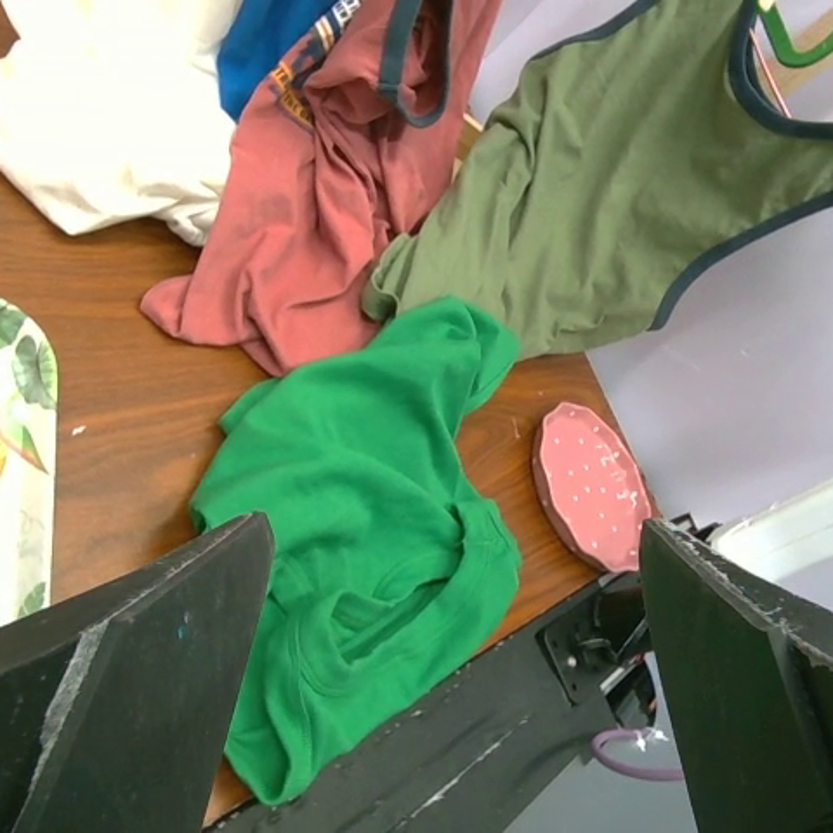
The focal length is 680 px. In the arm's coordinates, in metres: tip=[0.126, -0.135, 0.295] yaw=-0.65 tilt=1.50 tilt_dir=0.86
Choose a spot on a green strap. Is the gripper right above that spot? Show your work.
Green strap: pixel (396, 33)
Where the gripper would land: (42, 736)
Error right in the image: about 0.016 m
Error up in the image: about 0.417 m
Image right, in the arm's axes = (cos(yaw), sin(yaw)) = (cos(-0.65), sin(-0.65)) = (0.796, -0.605)
Image up, in the arm's axes = (-sin(yaw), cos(yaw)) = (0.605, 0.796)
Move = error right * image right + error up * image up = 0.016 * (0.796, -0.605) + 0.417 * (0.605, 0.796) = (0.265, 0.322) m
New position = tip + move = (0.126, -0.135) + (0.265, 0.322) = (0.391, 0.187) m
Length of the move = sqrt(0.265^2 + 0.322^2) = 0.417 m
Lined up (within 0.02 m)? 0.417 >= 0.02, so no
